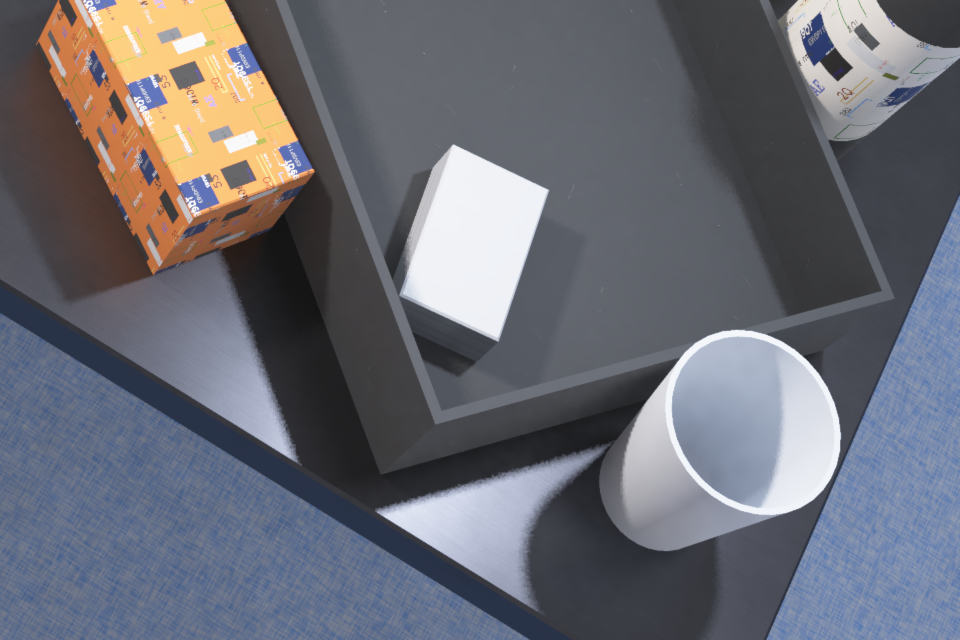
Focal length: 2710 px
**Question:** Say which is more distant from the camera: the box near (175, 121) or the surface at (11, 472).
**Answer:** The surface at (11, 472)

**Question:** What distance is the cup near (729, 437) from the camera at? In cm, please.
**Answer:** 133 centimeters

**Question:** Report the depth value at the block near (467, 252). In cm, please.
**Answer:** 131 centimeters

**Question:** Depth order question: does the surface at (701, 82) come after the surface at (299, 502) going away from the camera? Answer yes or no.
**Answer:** No

